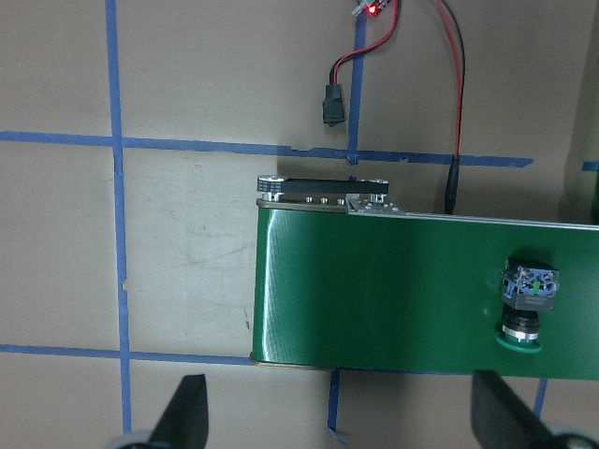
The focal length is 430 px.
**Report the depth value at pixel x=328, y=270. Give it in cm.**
39.1 centimetres

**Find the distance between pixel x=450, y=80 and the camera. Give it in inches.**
16.8 inches

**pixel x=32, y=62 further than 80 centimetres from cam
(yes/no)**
no

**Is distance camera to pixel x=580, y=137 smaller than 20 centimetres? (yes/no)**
no

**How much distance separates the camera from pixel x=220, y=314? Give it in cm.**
48.1 centimetres

